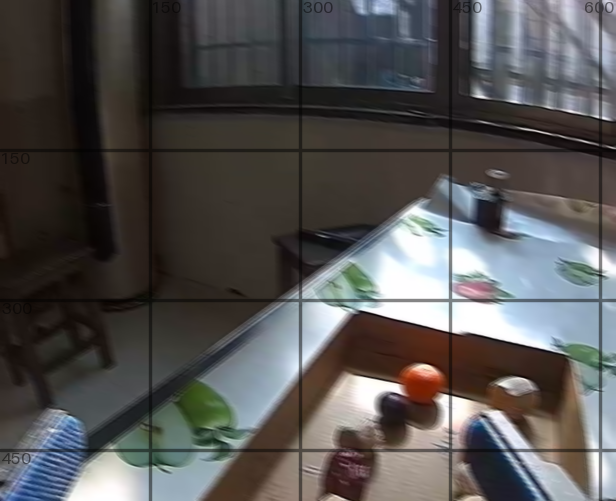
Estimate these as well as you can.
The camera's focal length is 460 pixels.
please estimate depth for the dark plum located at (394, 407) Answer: about 0.3 m
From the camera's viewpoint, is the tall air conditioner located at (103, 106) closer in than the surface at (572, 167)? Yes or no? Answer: no
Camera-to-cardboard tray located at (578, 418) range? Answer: about 0.3 m
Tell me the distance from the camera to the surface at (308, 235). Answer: about 1.4 m
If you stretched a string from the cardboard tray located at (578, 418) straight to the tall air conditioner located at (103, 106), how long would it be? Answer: about 1.8 m
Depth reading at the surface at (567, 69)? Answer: about 1.2 m
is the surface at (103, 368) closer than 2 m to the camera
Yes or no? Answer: yes
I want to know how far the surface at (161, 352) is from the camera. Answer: about 1.6 m
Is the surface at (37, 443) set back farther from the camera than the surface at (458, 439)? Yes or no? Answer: no
